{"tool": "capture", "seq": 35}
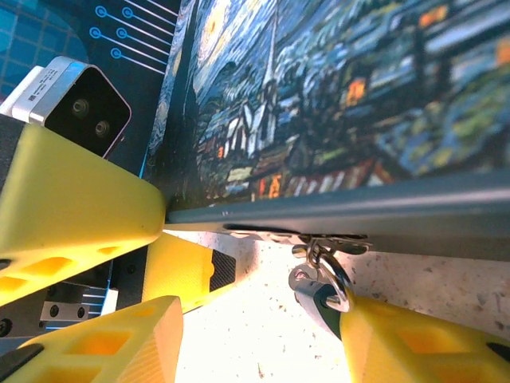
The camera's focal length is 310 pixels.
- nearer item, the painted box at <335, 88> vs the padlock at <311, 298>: The painted box.
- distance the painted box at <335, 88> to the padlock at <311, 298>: 7.7 cm.
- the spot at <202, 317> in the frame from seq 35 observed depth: 22.4 cm.
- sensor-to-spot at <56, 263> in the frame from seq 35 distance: 8.2 cm.
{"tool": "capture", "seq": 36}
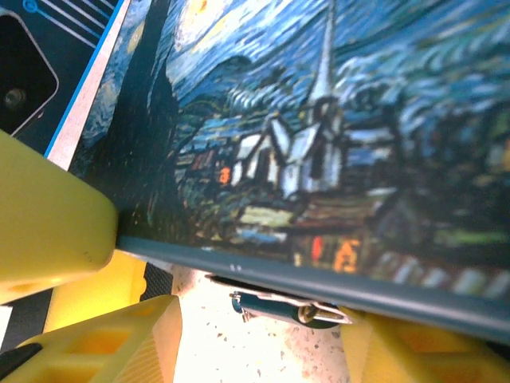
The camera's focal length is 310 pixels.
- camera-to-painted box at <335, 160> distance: 3.6 cm.
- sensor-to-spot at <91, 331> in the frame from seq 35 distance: 7.1 cm.
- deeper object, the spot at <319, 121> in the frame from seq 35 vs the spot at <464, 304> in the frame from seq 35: The spot at <464, 304> in the frame from seq 35.
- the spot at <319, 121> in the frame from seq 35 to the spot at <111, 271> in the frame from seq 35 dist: 18.8 cm.
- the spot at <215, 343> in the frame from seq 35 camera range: 20.2 cm.
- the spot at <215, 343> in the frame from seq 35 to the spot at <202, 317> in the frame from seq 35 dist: 2.6 cm.
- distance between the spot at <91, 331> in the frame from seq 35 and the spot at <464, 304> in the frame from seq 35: 9.9 cm.
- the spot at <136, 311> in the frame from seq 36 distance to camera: 8.0 cm.
